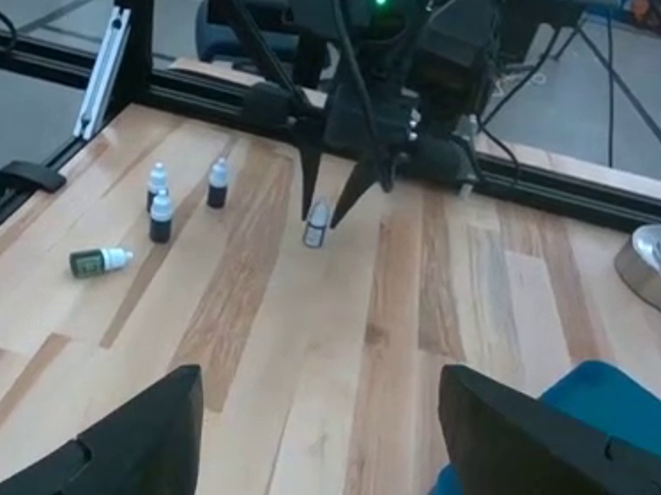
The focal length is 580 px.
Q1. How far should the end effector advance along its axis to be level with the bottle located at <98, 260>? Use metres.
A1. 0.335 metres

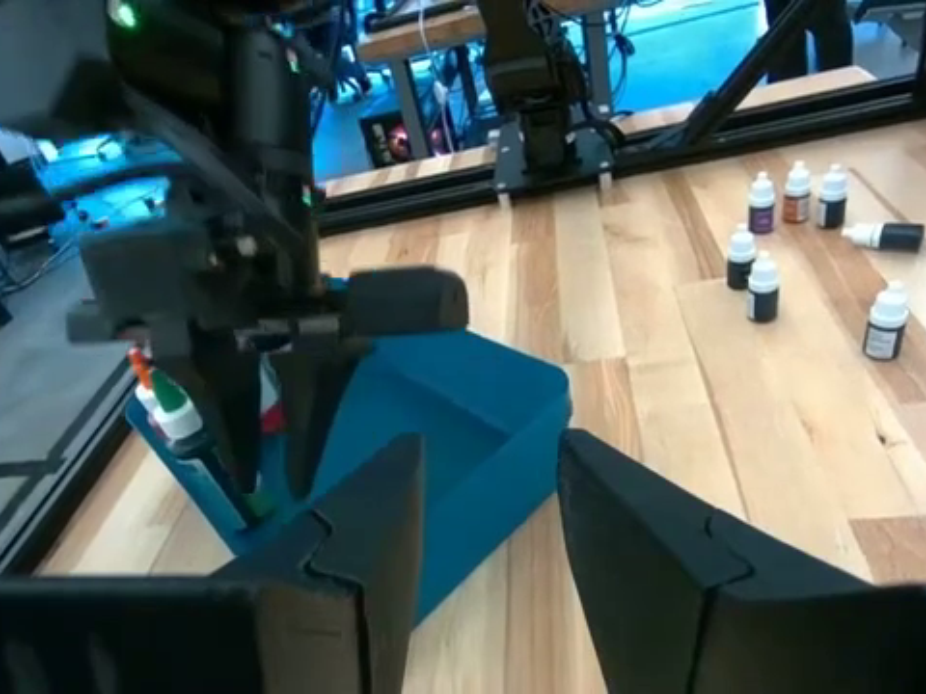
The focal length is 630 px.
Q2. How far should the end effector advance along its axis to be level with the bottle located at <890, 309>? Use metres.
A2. 0.241 metres

